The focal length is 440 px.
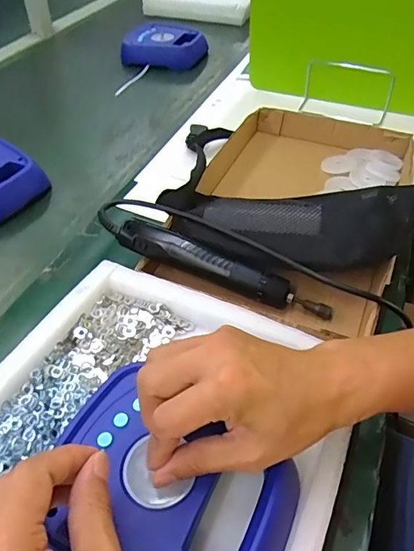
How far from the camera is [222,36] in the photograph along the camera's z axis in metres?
1.104

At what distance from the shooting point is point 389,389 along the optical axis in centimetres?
30.6

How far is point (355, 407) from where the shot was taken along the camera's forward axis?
0.303 meters

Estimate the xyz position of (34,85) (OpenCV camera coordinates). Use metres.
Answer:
(-0.421, -0.464, 1.088)

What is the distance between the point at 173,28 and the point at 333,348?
90.8 centimetres

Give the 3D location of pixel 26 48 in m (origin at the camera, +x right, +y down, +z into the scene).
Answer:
(-0.415, -0.521, 1.021)

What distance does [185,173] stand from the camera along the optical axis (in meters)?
0.654

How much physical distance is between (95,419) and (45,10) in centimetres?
104.6

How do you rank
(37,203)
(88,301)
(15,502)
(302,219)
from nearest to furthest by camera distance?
(15,502) < (88,301) < (302,219) < (37,203)

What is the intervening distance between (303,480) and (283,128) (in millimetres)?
557

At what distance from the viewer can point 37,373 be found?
400 millimetres

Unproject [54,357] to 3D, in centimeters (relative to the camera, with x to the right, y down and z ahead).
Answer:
(-14.3, 7.7, 41.5)

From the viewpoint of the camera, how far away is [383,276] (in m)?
0.469

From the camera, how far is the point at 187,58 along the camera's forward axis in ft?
2.891

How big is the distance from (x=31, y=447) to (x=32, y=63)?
98.1 cm

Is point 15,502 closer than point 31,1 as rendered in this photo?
Yes

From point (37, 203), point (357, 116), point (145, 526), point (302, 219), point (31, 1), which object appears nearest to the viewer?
point (145, 526)

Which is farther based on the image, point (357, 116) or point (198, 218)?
point (357, 116)

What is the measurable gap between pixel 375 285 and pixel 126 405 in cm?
28.3

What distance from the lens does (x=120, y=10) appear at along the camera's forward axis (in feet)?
3.587

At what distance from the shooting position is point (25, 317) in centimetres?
48.1

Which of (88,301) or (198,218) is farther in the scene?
(198,218)

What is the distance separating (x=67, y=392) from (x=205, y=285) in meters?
0.190
